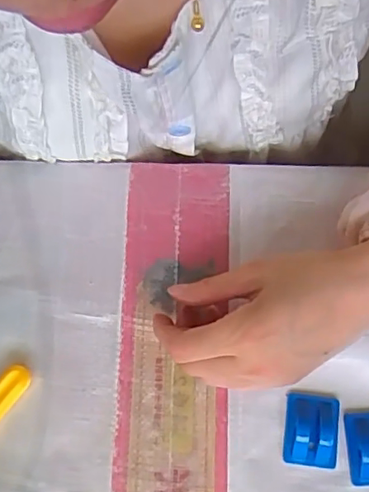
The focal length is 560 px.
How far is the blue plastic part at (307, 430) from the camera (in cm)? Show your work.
Endpoints: (311, 392), (311, 466)
Real size ≈ 4.8 cm
Size in the image = 466 − 392 = 74 px
Distance from the camera = focal length × real size ÷ size in the image = 560 × 4.8 ÷ 74 = 36.3 cm
